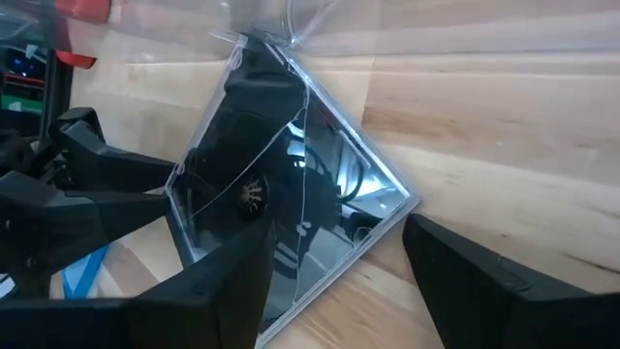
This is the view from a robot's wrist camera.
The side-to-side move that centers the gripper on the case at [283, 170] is 2.4 cm to the left.
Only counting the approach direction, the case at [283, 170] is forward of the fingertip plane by 3.6 cm.
